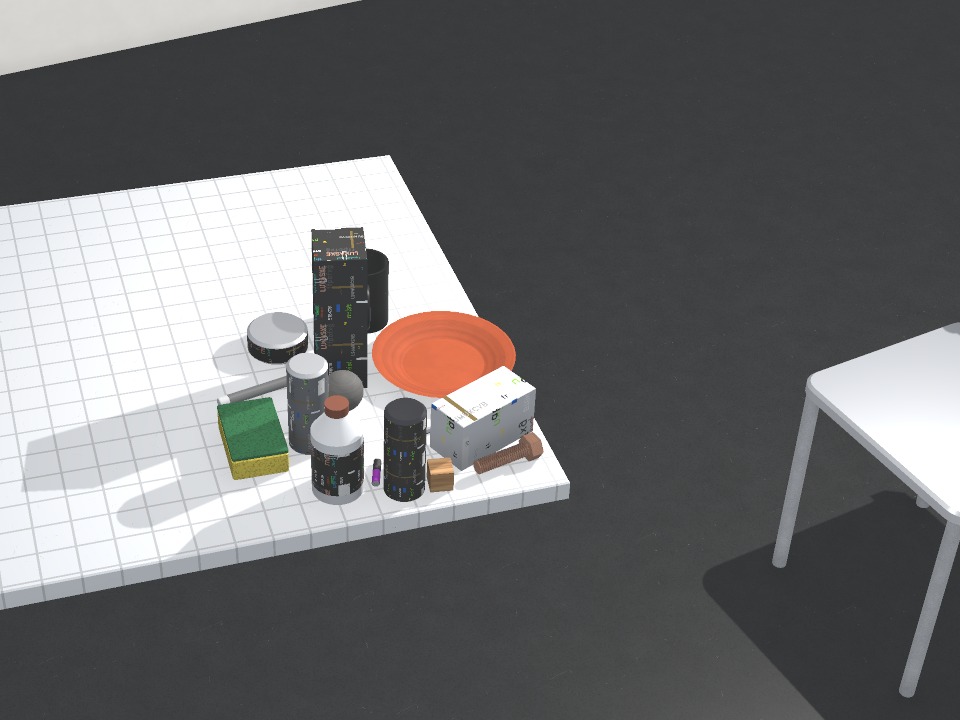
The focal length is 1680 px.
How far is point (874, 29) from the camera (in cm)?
527.6
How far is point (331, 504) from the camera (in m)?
2.116
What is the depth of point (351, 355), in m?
2.267
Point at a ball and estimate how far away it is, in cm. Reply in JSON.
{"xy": [346, 387], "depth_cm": 222.6}
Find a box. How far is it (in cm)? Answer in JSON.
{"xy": [482, 417], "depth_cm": 214.9}
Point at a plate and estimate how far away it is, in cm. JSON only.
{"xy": [440, 352], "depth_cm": 237.0}
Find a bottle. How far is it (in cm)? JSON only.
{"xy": [337, 454], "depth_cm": 206.4}
